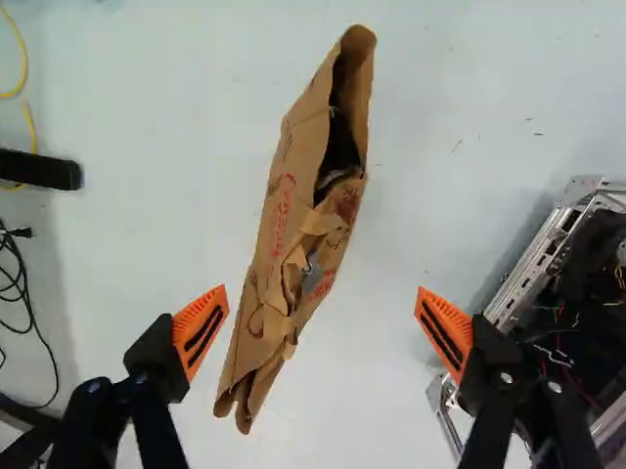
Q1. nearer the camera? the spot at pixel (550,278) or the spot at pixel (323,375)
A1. the spot at pixel (550,278)

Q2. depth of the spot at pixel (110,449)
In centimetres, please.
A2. around 9.4 cm

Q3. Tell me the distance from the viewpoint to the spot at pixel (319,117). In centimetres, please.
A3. around 18.3 cm

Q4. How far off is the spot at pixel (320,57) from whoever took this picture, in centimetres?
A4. around 43.8 cm

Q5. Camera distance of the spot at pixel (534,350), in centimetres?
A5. around 43.7 cm

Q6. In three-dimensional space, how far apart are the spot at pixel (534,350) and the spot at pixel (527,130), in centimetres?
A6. around 42.8 cm

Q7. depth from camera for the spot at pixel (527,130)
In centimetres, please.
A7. around 45.0 cm

